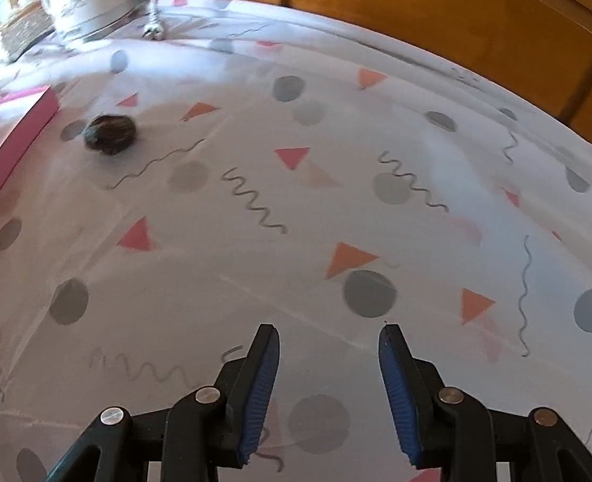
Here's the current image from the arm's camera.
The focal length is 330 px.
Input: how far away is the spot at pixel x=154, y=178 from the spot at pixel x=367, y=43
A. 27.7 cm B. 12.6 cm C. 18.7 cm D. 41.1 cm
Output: A
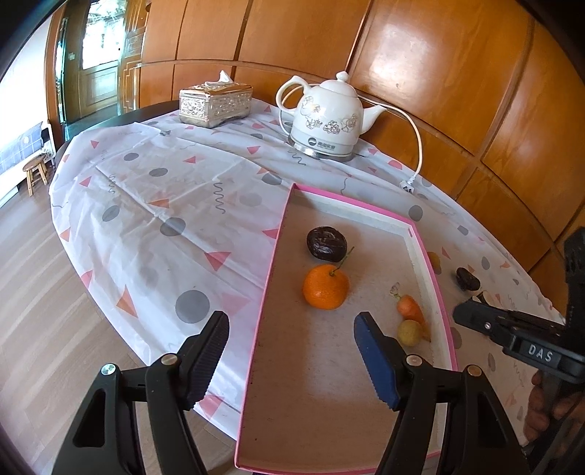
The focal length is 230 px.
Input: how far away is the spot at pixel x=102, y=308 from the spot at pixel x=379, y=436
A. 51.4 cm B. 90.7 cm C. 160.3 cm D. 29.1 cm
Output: D
